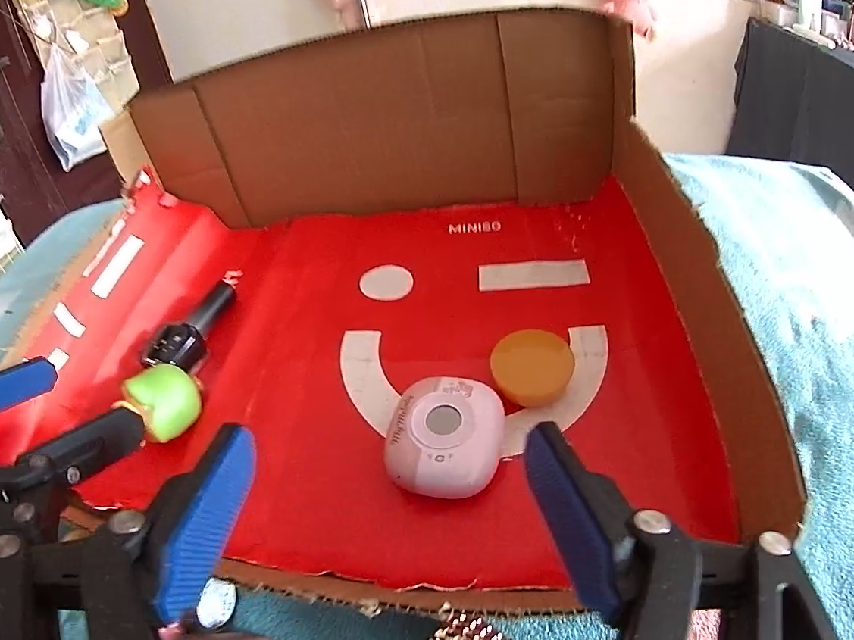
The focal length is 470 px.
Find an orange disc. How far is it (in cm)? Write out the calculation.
Position in the image: (530, 362)
Edges: (490, 368), (574, 368)
Size in the image = 574 - 490 = 84 px
Real size: about 3.7 cm
Distance = focal length * real size / size in the image = 470 * 3.7 / 84 = 20.7 cm
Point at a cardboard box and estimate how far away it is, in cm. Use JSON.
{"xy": [484, 105], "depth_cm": 26.7}
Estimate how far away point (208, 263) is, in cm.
33.7
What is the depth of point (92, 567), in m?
0.056
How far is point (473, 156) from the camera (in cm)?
29.4
